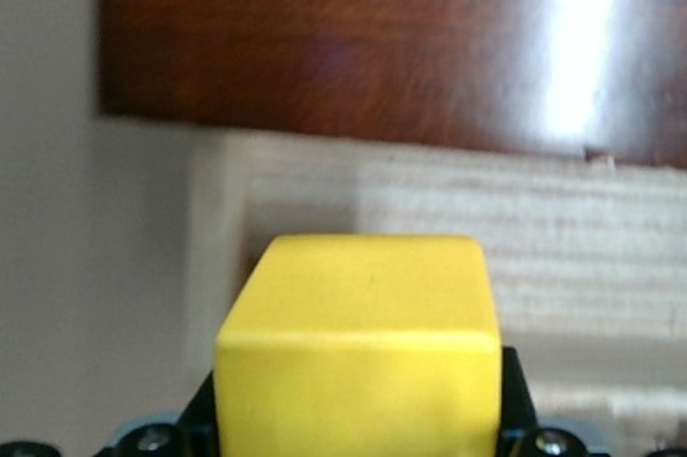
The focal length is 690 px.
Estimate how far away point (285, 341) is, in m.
0.12
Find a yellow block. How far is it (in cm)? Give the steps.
Position in the image: (355, 378)
Edges: (218, 396), (498, 396)
Apparent span = 498 - 218 = 280 px
Actual span ~ 4.9 cm
Depth = focal length * actual span / apparent span = 690 * 4.9 / 280 = 12.1 cm
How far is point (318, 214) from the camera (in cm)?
24.0
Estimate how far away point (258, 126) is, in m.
0.15
